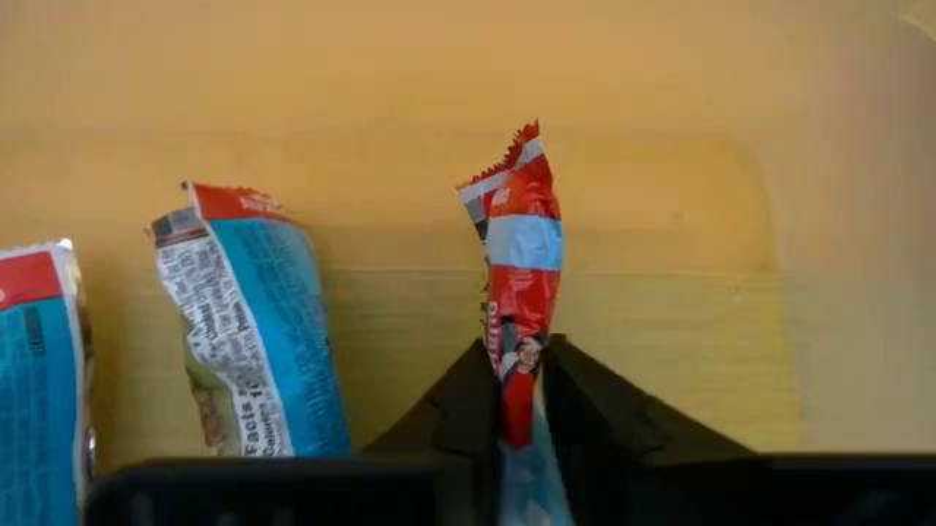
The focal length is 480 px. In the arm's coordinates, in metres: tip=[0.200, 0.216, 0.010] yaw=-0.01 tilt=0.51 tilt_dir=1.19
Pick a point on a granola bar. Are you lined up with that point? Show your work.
Granola bar: at (521, 263)
Where the gripper would land: (515, 350)
Gap right in the picture: about -0.004 m
Gap up in the picture: about 0.018 m
Picture right, in the arm's axes = (cos(yaw), sin(yaw)) = (cos(-0.01), sin(-0.01)) = (1.000, -0.010)
Picture up, in the arm's axes = (-sin(yaw), cos(yaw)) = (0.010, 1.000)
Move = gap right * picture right + gap up * picture up = -0.004 * (1.000, -0.010) + 0.018 * (0.010, 1.000) = (-0.004, 0.018) m
New position = tip + move = (0.200, 0.216) + (-0.004, 0.018) = (0.196, 0.234) m
Length of the move = sqrt((-0.004)^2 + 0.018^2) = 0.018 m
Lined up (within 0.02 m)? 0.018 < 0.02, so yes
